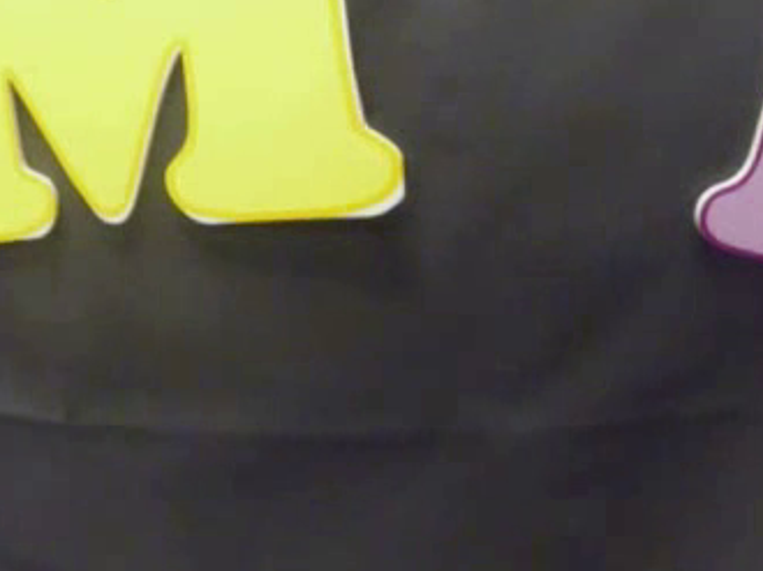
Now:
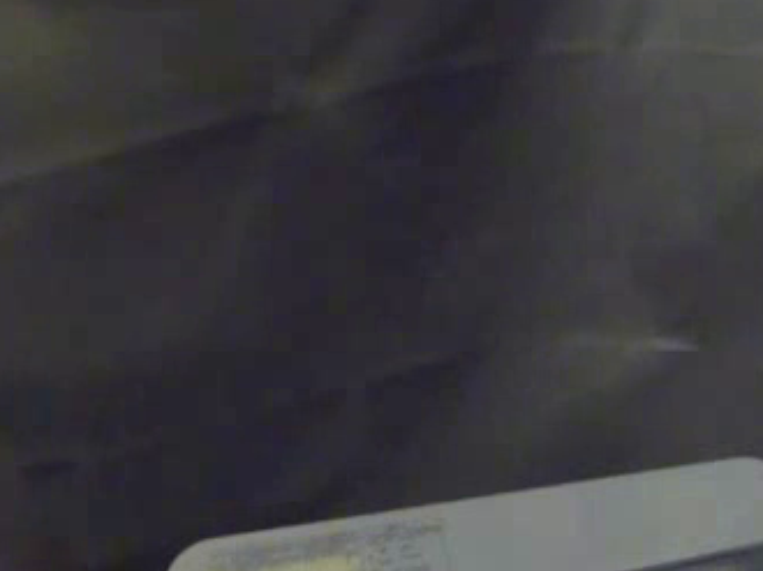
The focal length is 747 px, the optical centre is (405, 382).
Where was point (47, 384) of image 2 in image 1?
out of view
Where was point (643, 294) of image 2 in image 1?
out of view
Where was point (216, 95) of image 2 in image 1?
[397, 398]
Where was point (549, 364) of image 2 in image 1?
out of view
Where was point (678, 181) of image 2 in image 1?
out of view
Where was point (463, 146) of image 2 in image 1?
[668, 497]
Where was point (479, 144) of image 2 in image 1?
[687, 497]
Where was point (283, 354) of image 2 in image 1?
out of view
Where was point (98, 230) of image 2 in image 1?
[240, 499]
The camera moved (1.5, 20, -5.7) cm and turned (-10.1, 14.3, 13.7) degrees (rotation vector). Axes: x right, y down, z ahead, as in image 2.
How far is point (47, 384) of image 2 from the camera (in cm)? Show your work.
In image 1: out of view, so can't triangulate
Estimated depth ~ 66.2 cm
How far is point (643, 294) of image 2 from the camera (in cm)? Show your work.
In image 1: out of view, so can't triangulate
Estimated depth ~ 69.6 cm
